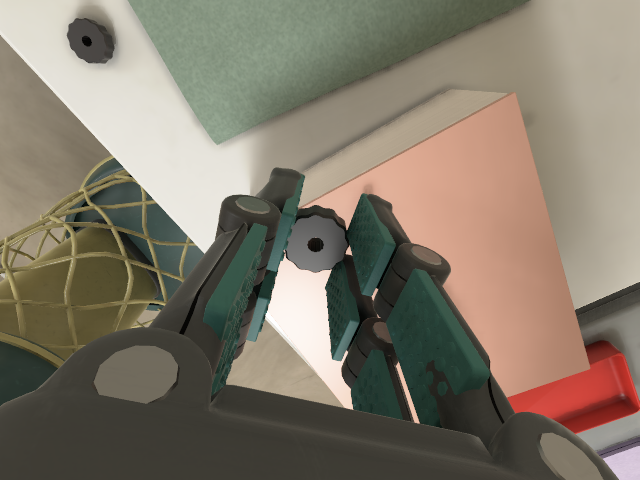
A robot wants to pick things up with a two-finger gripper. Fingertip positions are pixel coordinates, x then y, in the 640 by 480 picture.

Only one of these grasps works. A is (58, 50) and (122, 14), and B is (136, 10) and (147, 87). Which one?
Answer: A

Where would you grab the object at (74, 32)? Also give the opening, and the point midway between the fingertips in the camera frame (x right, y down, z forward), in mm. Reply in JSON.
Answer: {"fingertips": [[91, 2], [102, 80]], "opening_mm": 51, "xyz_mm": [-168, -148, 245]}

